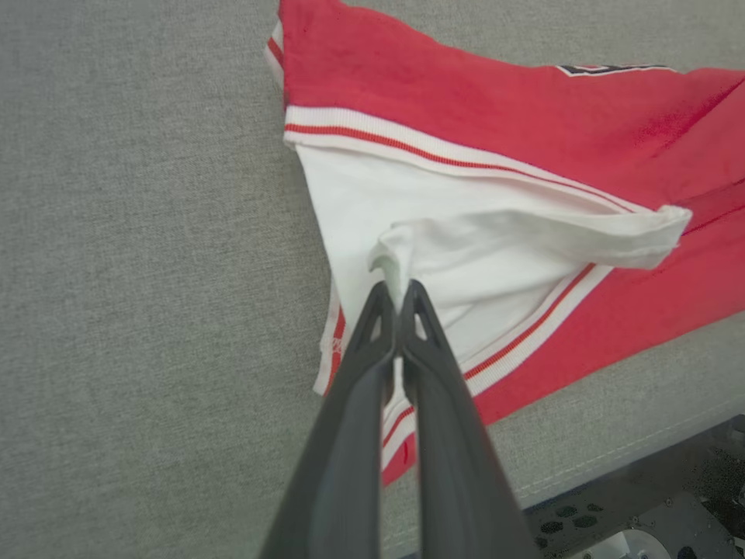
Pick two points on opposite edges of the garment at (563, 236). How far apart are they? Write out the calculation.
Real span ~ 17.5 cm
Edge pixels: (546, 394), (582, 66)
Span in the image = sqrt((582 - 546)**2 + (394 - 66)**2) = 330 px
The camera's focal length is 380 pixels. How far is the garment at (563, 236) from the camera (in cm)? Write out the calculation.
Distance from the camera = focal length * real span / span in the image = 380 * 17.5 / 330 = 20.2 cm
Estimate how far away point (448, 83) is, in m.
0.174
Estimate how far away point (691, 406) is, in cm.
20.6
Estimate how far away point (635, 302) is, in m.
0.190
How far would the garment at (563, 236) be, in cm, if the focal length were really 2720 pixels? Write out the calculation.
Distance from the camera = focal length * real span / span in the image = 2720 * 17.5 / 330 = 144.2 cm
